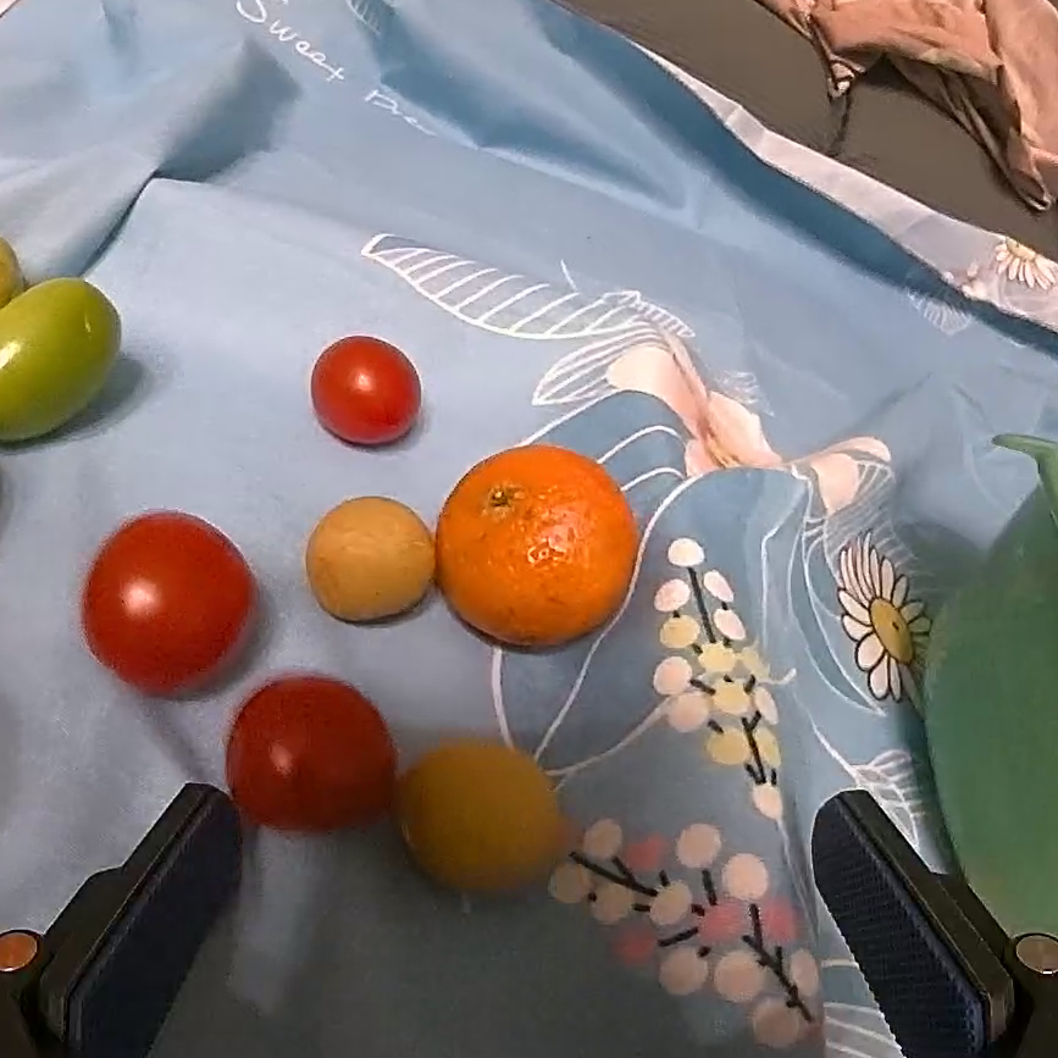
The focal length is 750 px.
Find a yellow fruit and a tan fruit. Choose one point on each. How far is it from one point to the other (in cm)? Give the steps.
Yellow fruit: at (480, 814), depth ≈ 11.2 cm
Tan fruit: at (370, 558), depth ≈ 14.0 cm
Offset in the image plane ≈ 4.6 cm
Depth offset = 14.0 - 11.2 = 2.8 cm
Distance = sqrt(offset in the image plane^2 + depth offset^2) = sqrt(4.6^2 + 2.8^2) = 5.4 cm
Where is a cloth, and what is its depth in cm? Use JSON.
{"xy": [489, 155], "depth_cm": 40.6}
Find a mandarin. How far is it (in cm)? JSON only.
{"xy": [538, 542], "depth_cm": 14.3}
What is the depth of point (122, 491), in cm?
14.8
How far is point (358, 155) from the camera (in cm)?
31.7
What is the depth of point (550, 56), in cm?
39.2
